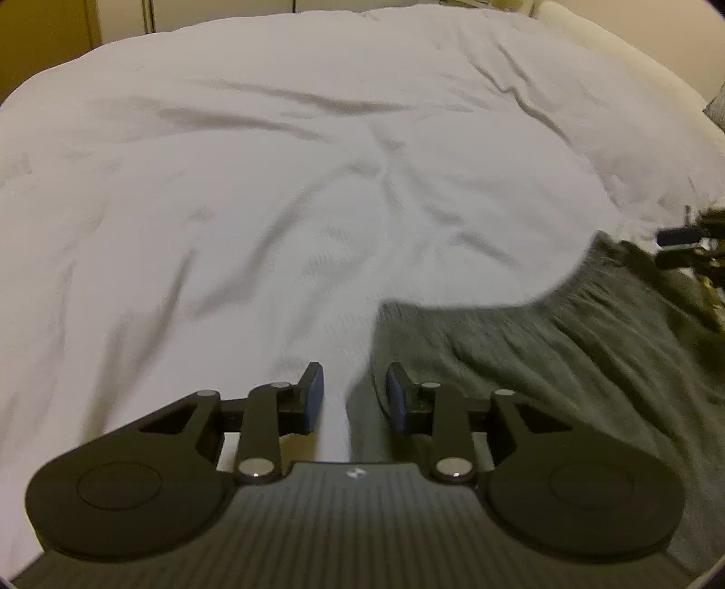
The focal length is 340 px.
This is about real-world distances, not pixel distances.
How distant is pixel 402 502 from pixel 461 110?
432 millimetres

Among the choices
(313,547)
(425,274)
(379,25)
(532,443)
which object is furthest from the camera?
(379,25)

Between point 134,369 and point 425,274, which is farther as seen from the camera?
point 425,274

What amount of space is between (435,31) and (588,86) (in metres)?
0.348

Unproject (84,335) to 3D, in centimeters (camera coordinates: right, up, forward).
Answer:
(-17.4, -2.7, 15.9)

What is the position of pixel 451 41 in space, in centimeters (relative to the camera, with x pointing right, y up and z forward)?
(18.6, 50.5, 52.1)

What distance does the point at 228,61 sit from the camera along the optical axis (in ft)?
1.198

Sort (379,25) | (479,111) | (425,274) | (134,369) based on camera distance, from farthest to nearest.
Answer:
(379,25) → (479,111) → (425,274) → (134,369)

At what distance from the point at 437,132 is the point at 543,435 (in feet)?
1.121

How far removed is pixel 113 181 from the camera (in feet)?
0.746

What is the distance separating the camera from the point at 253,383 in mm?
166

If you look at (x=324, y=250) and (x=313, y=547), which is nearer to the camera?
(x=313, y=547)

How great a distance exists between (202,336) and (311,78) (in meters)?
0.344

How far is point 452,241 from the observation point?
24.7 cm

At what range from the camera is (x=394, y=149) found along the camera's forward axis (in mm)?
304

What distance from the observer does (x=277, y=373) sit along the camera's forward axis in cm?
17.1

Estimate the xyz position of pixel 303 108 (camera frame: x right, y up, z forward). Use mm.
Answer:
(-59, 195, 319)

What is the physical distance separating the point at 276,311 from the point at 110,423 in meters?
0.121

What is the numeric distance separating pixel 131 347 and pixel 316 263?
0.426ft

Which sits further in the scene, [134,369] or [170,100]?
[170,100]

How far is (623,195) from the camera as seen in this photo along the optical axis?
32.0cm

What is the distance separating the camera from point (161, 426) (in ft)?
0.237

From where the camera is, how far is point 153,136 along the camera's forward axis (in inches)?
10.46
